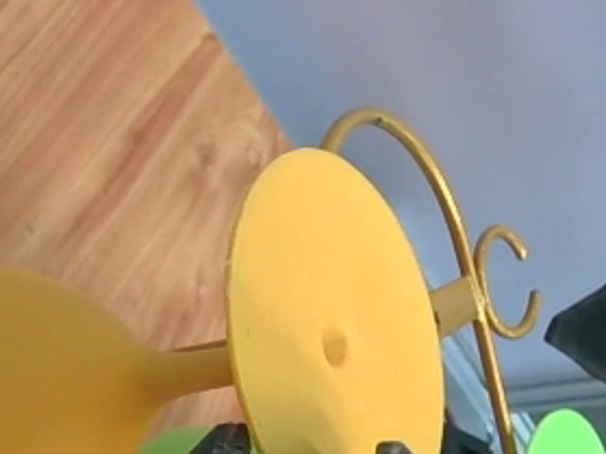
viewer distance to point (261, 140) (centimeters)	74.3
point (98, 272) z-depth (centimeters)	56.2
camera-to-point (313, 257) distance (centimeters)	15.2
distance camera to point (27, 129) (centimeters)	54.3
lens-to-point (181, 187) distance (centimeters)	64.7
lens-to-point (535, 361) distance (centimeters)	96.0
